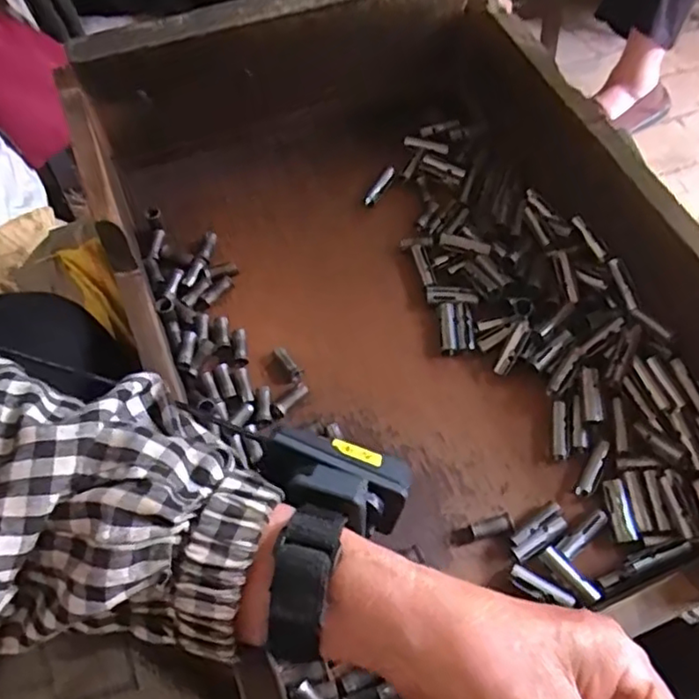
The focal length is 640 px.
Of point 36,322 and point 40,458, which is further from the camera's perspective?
point 36,322

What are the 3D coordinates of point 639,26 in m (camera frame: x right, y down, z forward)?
(0.482, -0.536, 1.059)

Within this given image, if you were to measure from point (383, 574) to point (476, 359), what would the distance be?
0.216 meters

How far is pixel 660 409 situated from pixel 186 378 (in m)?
0.302

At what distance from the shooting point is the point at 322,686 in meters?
0.333

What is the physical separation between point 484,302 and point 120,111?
29.9cm

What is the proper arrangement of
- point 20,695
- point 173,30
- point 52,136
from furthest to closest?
point 52,136
point 173,30
point 20,695

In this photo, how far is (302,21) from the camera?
1.530ft

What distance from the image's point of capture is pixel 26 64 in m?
0.759

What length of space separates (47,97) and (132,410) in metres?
0.651

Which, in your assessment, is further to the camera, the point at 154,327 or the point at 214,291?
the point at 214,291

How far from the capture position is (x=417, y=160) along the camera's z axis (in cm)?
51.3

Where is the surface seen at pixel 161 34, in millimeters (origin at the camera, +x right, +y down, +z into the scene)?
(-128, -214, 433)

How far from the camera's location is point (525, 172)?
1.662 feet

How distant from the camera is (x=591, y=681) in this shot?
0.780 ft

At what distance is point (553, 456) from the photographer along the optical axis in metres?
0.398

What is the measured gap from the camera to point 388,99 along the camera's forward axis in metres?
0.566

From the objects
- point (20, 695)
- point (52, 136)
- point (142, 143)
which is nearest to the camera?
point (20, 695)

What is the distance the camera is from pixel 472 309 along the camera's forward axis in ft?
1.453

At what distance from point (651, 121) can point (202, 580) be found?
4.032ft

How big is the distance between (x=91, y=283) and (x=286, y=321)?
15.0 centimetres

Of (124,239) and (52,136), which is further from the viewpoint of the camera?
(52,136)

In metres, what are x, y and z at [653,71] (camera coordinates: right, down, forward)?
(0.536, -0.490, 1.124)
